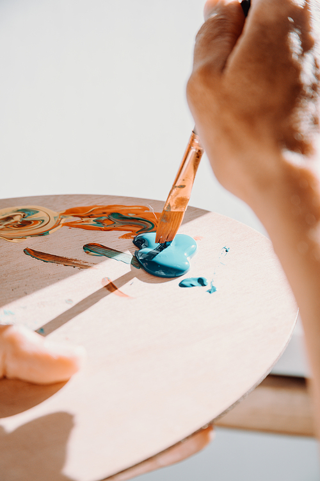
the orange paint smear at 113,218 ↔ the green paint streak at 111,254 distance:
54 mm
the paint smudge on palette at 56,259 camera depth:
330 mm
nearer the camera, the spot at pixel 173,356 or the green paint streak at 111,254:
The spot at pixel 173,356
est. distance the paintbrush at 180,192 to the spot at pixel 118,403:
148 mm
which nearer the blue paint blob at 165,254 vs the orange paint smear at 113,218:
The blue paint blob
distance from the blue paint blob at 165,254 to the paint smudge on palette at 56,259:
67 mm
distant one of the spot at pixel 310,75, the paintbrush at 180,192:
The paintbrush at 180,192
